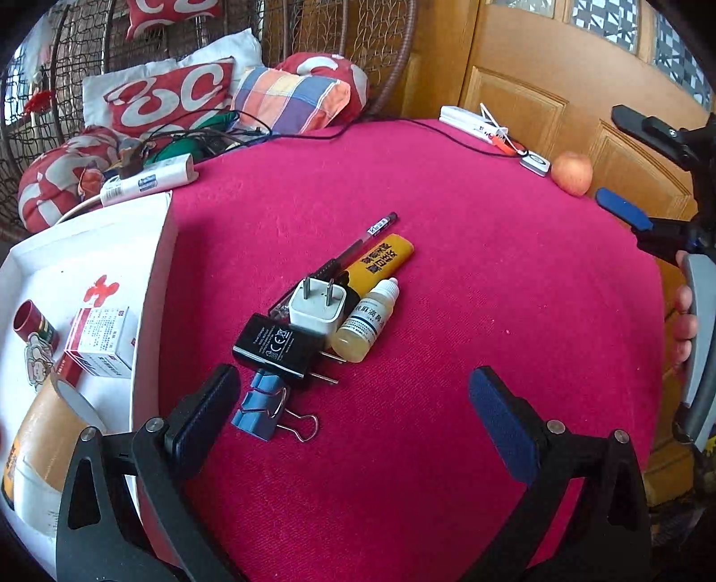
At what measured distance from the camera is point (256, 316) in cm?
14.4

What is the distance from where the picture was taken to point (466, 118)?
472 mm

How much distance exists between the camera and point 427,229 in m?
0.240

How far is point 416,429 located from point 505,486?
0.215 ft

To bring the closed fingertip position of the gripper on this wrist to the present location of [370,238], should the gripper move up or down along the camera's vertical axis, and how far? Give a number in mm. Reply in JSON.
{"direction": "up", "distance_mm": 78}

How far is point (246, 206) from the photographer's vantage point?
0.240 m

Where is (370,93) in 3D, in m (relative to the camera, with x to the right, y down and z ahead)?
(0.033, -0.399, 0.447)

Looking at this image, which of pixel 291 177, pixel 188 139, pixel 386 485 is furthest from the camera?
pixel 188 139

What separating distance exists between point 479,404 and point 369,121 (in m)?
0.505

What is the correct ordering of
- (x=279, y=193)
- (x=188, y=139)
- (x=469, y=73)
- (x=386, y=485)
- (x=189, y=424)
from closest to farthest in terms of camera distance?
1. (x=189, y=424)
2. (x=386, y=485)
3. (x=279, y=193)
4. (x=188, y=139)
5. (x=469, y=73)

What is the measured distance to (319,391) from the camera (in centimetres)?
13.9

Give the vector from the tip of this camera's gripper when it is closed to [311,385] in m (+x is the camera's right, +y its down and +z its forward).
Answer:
(-0.023, 0.014, 0.010)

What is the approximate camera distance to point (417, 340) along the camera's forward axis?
165mm

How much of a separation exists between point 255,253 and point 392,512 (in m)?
0.193

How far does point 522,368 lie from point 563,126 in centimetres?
54.3

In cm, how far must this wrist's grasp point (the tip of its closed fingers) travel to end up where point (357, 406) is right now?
2.5

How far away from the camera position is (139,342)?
0.103 m

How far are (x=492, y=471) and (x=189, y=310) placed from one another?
0.209 m

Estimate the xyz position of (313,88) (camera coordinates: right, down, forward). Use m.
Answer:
(-0.068, -0.348, 0.370)

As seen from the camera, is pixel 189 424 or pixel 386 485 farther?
pixel 386 485

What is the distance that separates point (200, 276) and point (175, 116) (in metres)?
0.626

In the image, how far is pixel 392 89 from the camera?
17.20 inches

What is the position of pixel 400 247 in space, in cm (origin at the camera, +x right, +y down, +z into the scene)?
(3.5, -3.4, 20.0)

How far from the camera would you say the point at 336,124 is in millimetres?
402

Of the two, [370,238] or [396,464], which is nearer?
[396,464]

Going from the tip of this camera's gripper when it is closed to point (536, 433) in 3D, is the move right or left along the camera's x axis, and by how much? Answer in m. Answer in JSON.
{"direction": "right", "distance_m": 0.054}

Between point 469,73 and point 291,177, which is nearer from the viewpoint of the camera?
point 291,177
